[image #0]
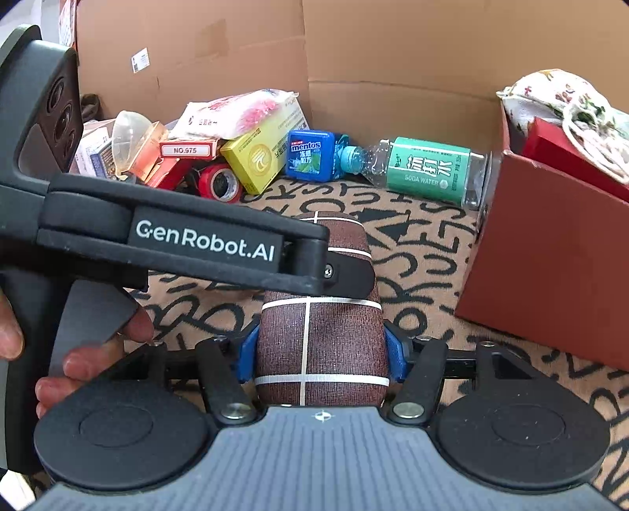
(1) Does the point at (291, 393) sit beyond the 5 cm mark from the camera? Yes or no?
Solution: yes
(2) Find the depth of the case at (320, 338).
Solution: 11.0 cm
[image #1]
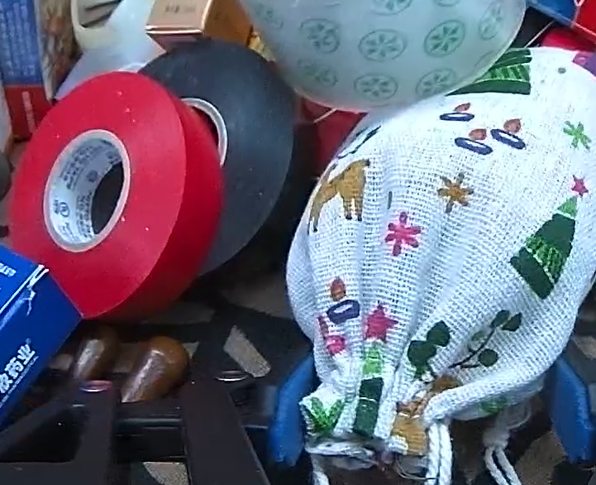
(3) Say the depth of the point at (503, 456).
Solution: 14.4 cm
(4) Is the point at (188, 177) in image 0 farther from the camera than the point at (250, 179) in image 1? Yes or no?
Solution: yes
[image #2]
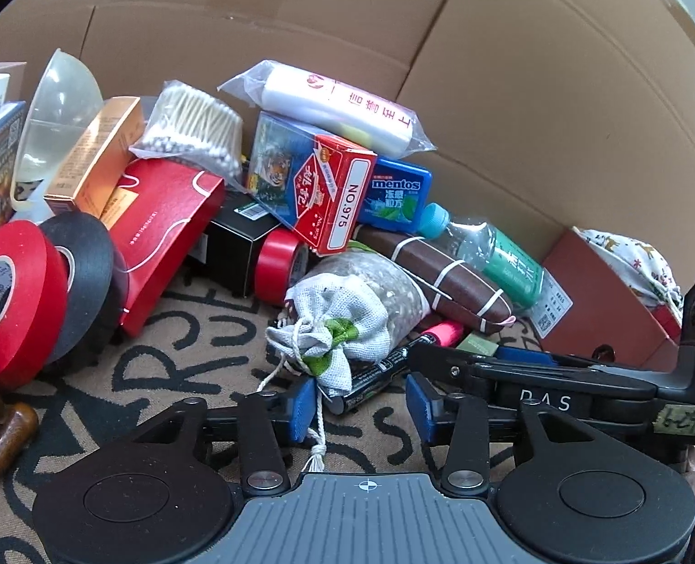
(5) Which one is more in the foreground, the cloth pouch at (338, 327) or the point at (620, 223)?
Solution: the cloth pouch at (338, 327)
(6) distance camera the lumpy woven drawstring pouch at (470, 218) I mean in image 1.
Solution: 12.8 cm
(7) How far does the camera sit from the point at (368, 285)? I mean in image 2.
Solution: 17.9 cm
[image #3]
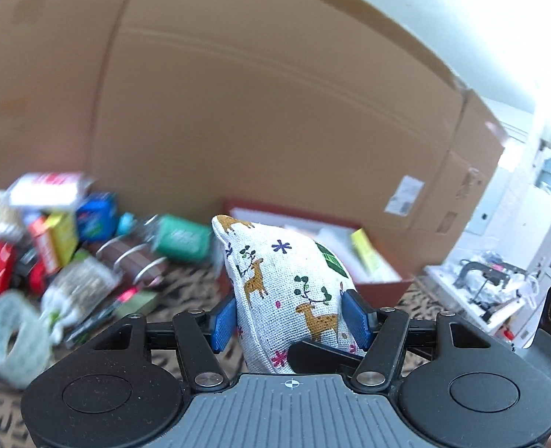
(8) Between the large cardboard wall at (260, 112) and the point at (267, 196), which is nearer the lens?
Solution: the large cardboard wall at (260, 112)
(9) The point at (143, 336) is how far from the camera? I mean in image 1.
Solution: 18.3 cm
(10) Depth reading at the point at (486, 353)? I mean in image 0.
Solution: 8.0 cm
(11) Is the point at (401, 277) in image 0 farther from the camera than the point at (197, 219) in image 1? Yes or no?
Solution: yes
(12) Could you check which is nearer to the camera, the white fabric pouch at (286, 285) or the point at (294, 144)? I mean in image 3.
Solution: the white fabric pouch at (286, 285)
